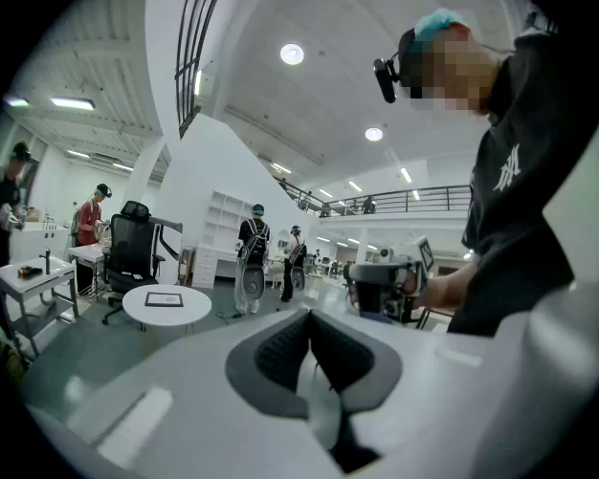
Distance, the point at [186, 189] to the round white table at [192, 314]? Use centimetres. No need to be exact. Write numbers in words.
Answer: two hundred eighty-five centimetres
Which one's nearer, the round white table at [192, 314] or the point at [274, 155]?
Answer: the round white table at [192, 314]
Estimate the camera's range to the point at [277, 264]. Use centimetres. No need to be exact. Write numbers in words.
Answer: three hundred fifty-eight centimetres
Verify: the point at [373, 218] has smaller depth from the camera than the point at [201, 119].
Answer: nope
